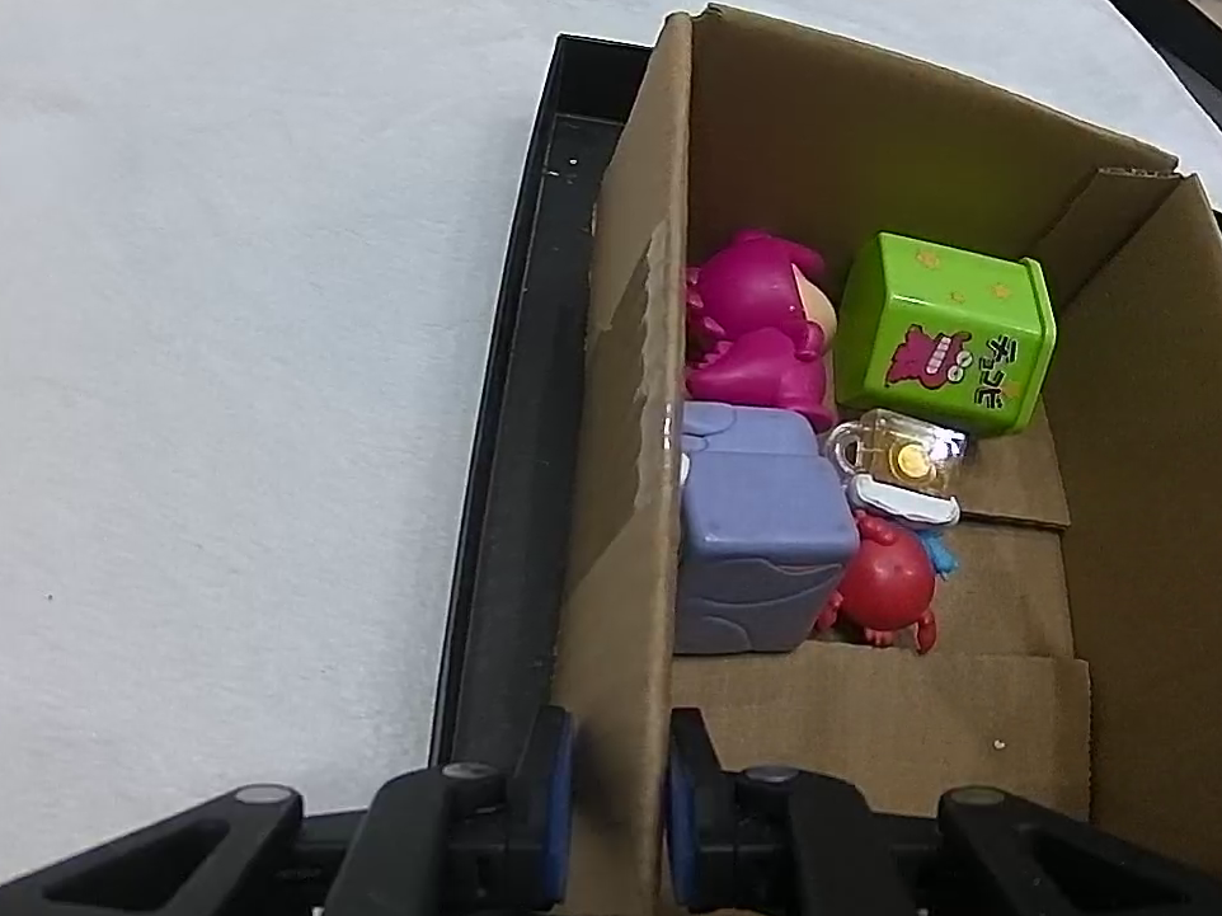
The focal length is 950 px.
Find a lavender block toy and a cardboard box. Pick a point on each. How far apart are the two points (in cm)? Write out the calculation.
Lavender block toy: at (758, 532), depth ≈ 19.9 cm
Cardboard box: at (1202, 470), depth ≈ 21.2 cm
Difference in the image plane ≈ 12.2 cm
Depth difference = 21.2 - 19.9 = 1.3 cm
Straight-line distance = √(difference in the image plane² + depth difference²) = √(12.2² + 1.3²) = 12.3 cm
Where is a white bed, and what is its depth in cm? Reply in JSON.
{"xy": [60, 229], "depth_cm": 26.6}
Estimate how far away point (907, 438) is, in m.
0.245
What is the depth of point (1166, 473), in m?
0.226
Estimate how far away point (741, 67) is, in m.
0.217
